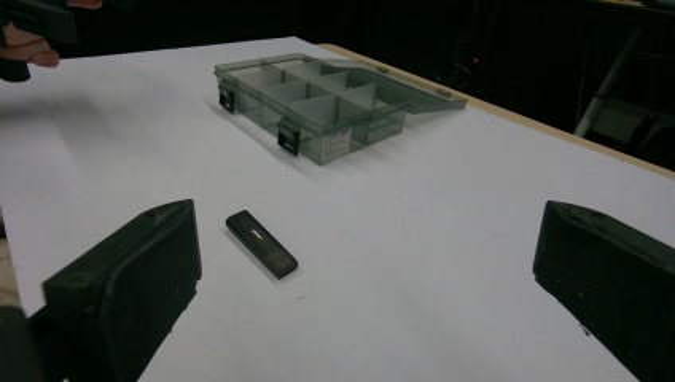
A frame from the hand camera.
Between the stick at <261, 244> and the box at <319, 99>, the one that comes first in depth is the stick.
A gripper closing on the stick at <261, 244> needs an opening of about 18 mm.
